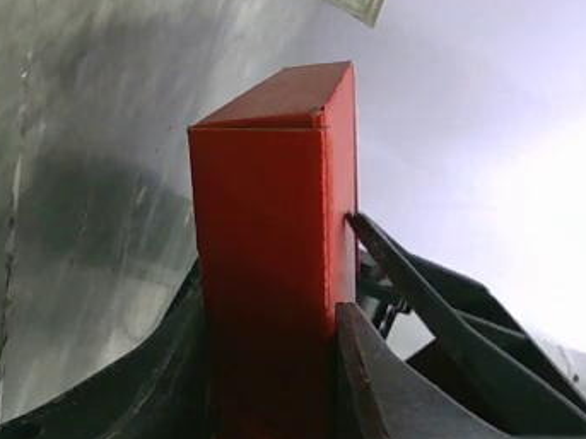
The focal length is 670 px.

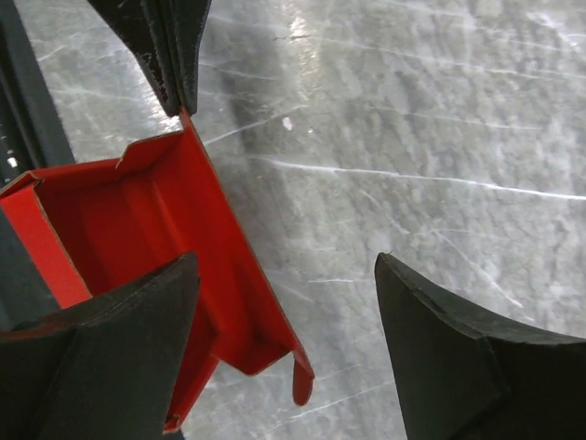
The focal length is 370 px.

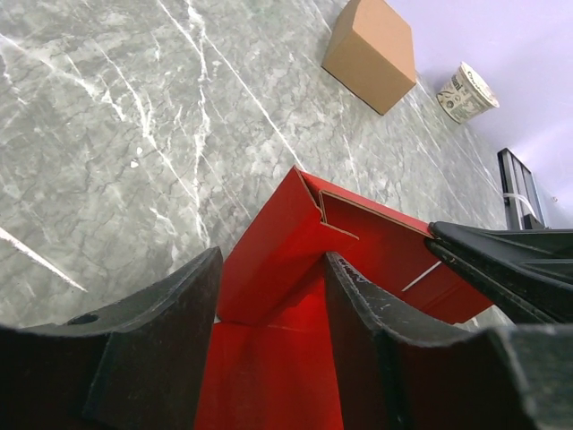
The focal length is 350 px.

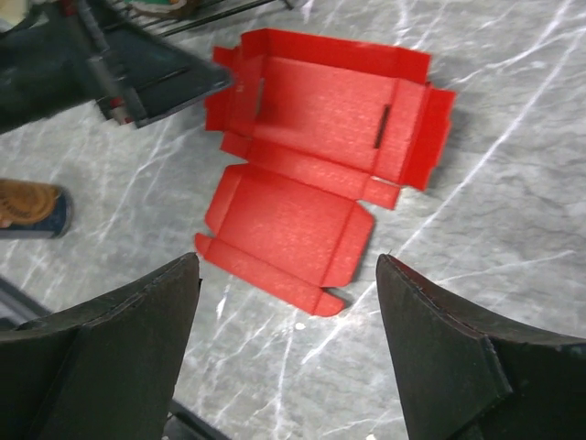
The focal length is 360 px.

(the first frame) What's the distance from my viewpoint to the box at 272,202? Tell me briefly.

Roughly 118 millimeters.

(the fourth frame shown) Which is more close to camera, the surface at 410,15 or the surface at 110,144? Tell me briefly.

The surface at 410,15, by the look of it.

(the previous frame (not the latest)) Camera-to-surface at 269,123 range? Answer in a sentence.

That's 281 millimeters.

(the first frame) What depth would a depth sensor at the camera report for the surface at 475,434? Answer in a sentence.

The surface at 475,434 sits about 76 millimeters away.

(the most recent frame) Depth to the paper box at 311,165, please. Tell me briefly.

Estimated at 324 millimeters.

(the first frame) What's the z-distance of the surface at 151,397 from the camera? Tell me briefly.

88 millimeters from the camera.

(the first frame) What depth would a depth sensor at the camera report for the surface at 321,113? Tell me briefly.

Around 114 millimeters.

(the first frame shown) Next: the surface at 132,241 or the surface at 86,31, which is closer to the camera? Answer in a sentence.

The surface at 86,31 sits closer.

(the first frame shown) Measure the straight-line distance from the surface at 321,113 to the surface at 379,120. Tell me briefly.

690 millimeters

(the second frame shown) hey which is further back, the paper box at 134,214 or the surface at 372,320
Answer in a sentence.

The more distant is the surface at 372,320.

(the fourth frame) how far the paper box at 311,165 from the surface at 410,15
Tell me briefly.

Looks like 148 millimeters.

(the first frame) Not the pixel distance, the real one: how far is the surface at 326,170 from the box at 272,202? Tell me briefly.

About 11 millimeters, straight-line.

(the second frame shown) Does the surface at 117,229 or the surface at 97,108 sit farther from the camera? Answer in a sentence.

I'd go with the surface at 97,108.

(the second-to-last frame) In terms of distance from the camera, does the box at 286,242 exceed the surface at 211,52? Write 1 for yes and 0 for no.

0

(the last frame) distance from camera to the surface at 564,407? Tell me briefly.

48 millimeters.

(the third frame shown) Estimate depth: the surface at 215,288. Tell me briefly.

Estimated at 140 millimeters.

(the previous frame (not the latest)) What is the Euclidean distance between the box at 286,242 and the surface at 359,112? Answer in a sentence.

I get 283 millimeters.

